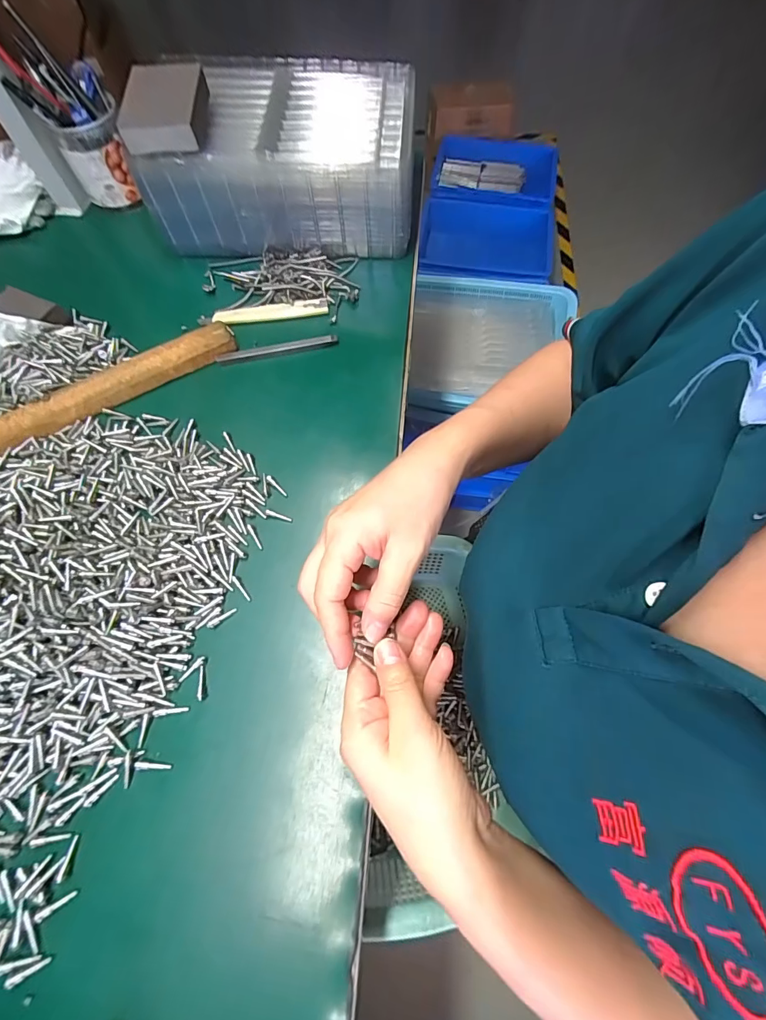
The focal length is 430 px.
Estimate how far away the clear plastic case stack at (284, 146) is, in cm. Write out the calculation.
Endpoints: (119, 132), (414, 132)
Physical size ≈ 33.3 cm
Size in the image = 414 − 119 = 295 px
Distance from the camera = focal length × physical size ÷ size in the image = 430 × 33.3 ÷ 295 = 48.5 cm
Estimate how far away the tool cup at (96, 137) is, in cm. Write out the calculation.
Endpoints: (76, 61), (115, 209)
Physical size ≈ 17.6 cm
Size in the image = √((115 − 76)² + (209 − 61)²) = 153 px
Distance from the camera = focal length × physical size ÷ size in the image = 430 × 17.6 ÷ 153 = 49.5 cm
